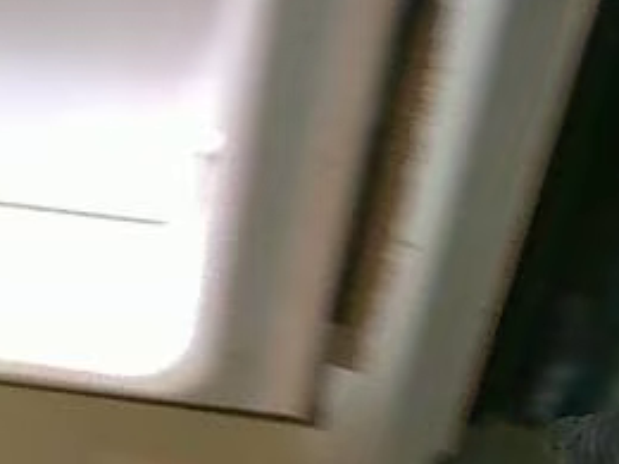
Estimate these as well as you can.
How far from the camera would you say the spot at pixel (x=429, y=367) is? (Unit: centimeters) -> 90.1 cm
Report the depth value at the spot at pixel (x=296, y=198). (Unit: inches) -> 11.9 in
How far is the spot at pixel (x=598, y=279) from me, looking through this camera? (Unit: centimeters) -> 102.0 cm
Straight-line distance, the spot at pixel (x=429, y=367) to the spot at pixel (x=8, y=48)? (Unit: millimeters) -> 664 mm
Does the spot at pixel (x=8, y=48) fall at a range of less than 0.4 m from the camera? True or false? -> true
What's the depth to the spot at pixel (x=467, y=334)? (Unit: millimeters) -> 880 mm
